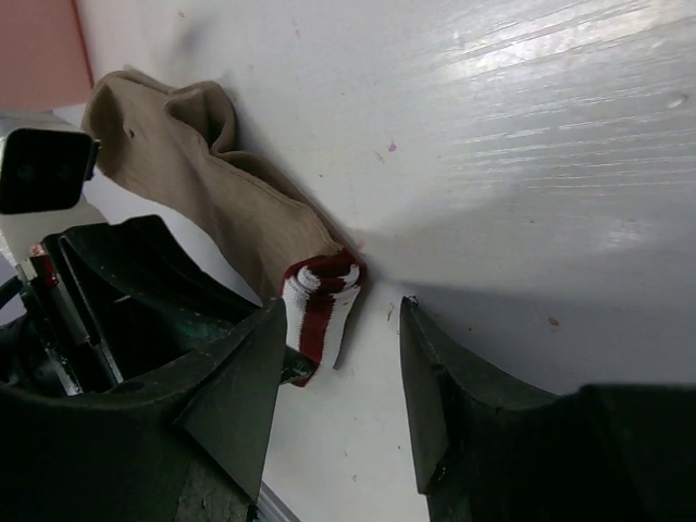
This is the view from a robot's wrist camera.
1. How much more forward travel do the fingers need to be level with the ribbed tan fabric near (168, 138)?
4.1 inches
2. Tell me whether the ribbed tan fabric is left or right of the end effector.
left
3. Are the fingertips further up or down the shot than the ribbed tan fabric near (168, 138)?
down
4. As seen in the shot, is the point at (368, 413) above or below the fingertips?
below
